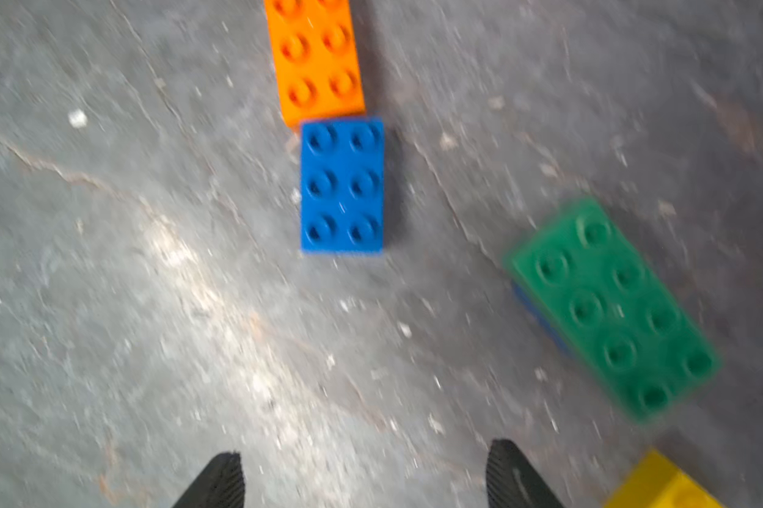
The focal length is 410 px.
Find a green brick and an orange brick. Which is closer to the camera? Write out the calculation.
Green brick: at (586, 277), depth: about 13.0 cm
Orange brick: at (310, 21), depth: about 15.6 cm
Compare the depths: 13.0 < 15.6
Answer: green brick
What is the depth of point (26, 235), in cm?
19.2
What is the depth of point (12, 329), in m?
0.194
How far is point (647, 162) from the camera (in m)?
0.164
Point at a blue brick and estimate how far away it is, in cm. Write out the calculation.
Location: (342, 158)
Endpoints: (300, 185), (383, 185)
Size in the image = 383 - 300 = 83 px
Actual size: about 3.1 cm
Depth = focal length * actual size / size in the image = 410 * 3.1 / 83 = 15.3 cm
